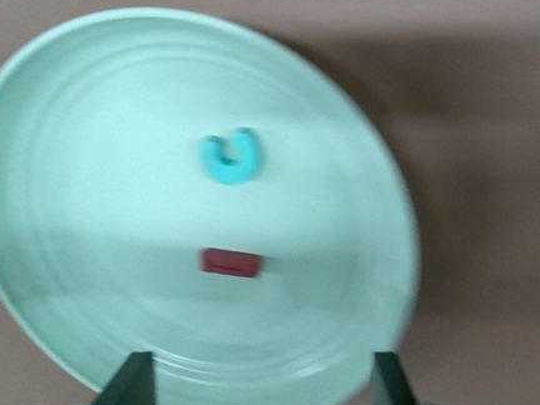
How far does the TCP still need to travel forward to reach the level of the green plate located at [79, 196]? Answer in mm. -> It's 62 millimeters.
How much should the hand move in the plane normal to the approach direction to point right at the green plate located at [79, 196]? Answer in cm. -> The gripper should go 9 centimeters left and 5 centimeters up.
